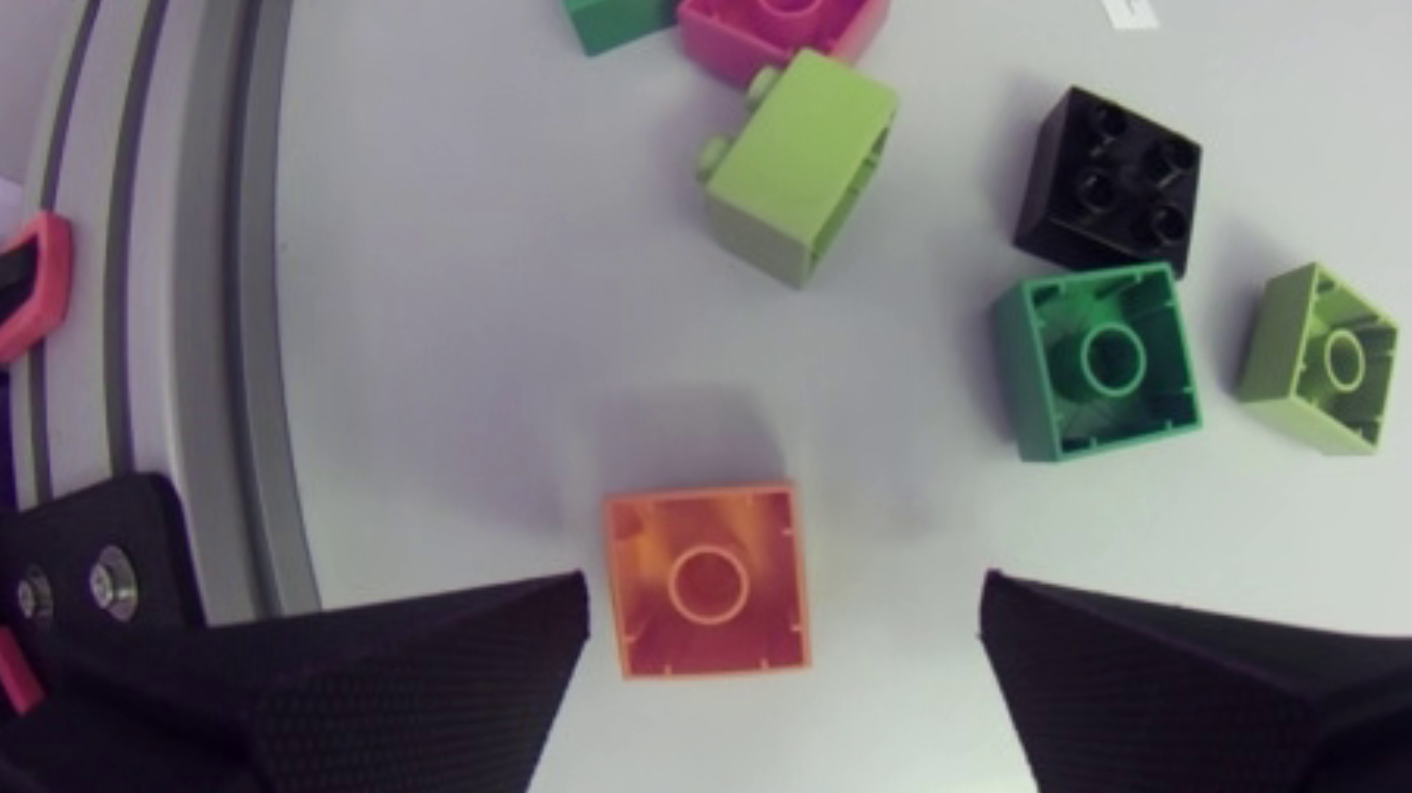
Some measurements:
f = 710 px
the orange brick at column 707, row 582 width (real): 3.2cm
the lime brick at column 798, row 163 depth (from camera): 10.8cm
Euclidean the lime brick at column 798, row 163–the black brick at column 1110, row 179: 5.9cm
